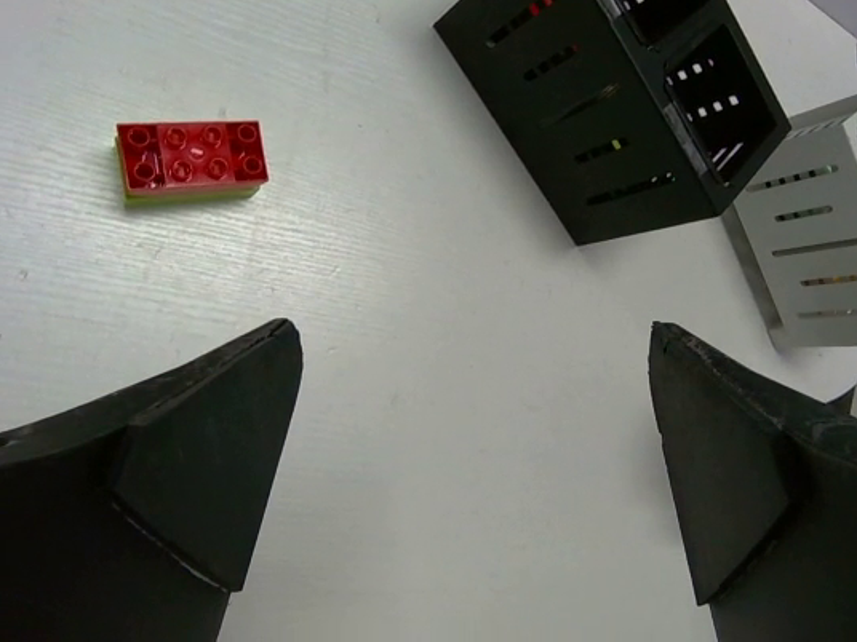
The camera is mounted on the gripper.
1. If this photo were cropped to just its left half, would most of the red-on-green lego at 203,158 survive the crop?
yes
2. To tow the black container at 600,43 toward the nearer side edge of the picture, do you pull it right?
yes
